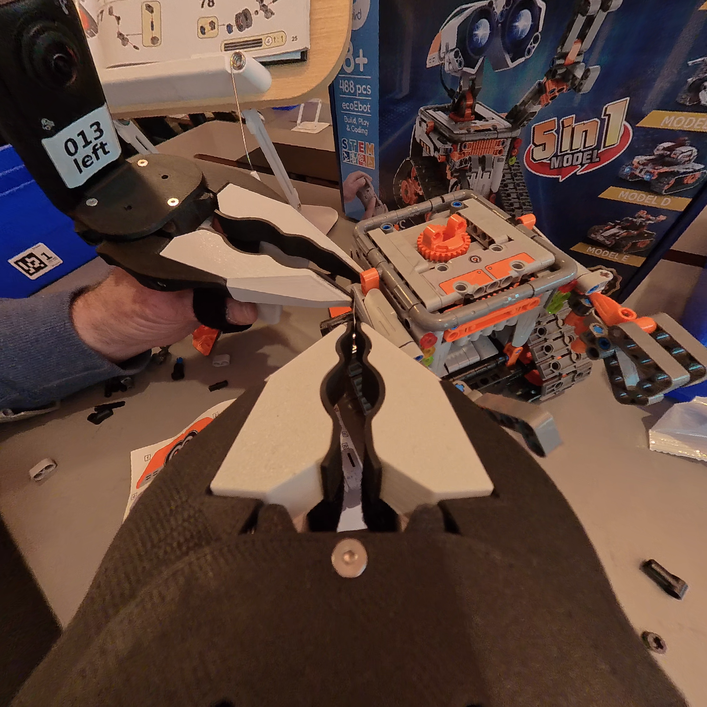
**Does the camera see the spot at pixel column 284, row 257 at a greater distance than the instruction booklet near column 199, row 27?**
No.

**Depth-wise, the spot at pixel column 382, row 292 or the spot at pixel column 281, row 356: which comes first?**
The spot at pixel column 382, row 292 is nearer.

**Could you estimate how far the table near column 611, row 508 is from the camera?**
Estimated at 7.0 inches.

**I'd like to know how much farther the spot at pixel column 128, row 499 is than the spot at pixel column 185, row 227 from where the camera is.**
Roughly 1.6 inches farther from the camera.

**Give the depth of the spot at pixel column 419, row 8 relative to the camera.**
8.6 inches.

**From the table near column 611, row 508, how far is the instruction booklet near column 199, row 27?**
I get 17.5 inches.

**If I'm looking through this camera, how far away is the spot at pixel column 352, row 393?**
Around 9.6 inches.

